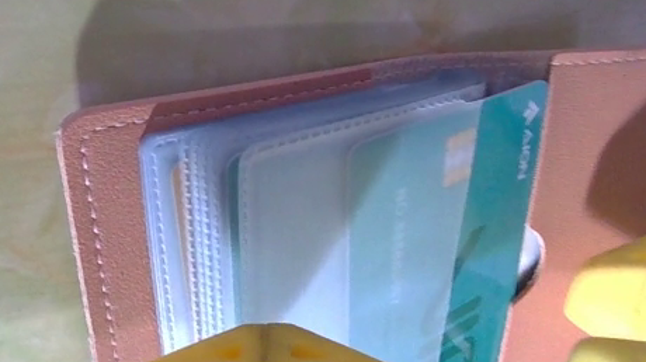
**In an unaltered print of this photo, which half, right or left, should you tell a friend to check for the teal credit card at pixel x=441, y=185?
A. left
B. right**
B. right

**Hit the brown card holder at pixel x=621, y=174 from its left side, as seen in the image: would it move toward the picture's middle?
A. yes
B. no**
B. no

